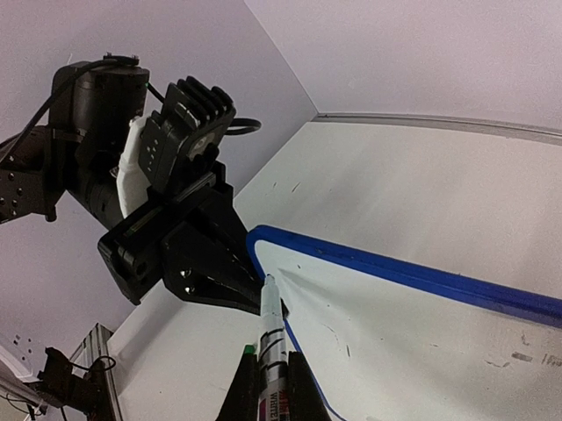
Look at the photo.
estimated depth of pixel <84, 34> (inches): 17.0
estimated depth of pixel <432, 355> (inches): 3.8
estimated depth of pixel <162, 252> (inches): 6.5
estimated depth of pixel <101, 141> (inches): 7.3
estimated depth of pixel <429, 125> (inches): 18.4
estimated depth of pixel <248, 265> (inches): 6.8
